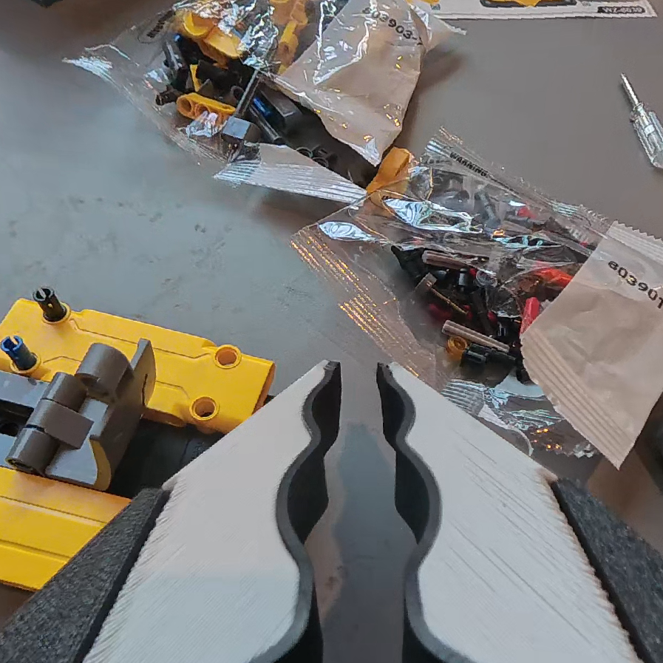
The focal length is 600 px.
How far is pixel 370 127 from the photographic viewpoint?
0.238 metres

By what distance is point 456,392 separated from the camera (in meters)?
0.187

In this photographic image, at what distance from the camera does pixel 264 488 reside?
0.093m

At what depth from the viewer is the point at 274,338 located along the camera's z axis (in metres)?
0.205

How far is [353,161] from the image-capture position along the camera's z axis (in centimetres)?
25.4

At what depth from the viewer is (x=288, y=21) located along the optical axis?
273 mm

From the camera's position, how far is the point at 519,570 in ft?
0.244

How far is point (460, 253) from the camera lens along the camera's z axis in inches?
8.41

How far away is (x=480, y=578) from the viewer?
7.3cm
